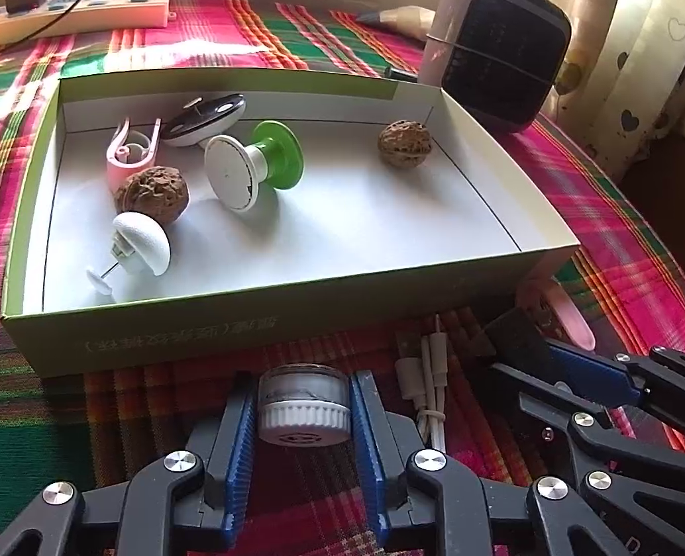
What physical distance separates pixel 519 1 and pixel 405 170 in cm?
17.9

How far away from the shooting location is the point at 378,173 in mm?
223

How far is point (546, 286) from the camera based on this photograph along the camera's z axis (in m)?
0.179

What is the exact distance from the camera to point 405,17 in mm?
442

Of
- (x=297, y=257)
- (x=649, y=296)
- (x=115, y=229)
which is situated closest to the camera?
(x=115, y=229)

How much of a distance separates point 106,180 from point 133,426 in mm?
116

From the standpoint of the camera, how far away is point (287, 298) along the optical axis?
0.381 ft

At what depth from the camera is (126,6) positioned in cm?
27.0

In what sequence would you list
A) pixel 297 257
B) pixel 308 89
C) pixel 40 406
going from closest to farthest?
pixel 40 406 < pixel 297 257 < pixel 308 89

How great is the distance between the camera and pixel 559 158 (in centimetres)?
35.8

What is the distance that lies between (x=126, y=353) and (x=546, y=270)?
0.186 m

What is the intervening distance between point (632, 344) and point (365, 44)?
385 mm

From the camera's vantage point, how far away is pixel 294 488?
0.111m

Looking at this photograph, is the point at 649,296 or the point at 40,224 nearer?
the point at 40,224

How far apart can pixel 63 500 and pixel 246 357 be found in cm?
8.1

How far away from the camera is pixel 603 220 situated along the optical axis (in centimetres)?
30.3

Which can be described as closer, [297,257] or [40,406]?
[40,406]

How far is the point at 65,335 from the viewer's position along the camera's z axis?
9.2cm

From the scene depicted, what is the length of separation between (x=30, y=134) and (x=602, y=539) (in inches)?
10.97

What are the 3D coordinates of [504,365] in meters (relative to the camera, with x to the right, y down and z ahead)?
(0.061, 0.033, 0.143)

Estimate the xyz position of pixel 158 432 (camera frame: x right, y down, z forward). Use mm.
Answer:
(-55, 47, 108)

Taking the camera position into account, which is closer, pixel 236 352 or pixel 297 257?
pixel 236 352

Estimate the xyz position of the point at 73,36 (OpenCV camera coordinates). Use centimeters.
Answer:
(-23.6, -22.2, 26.0)
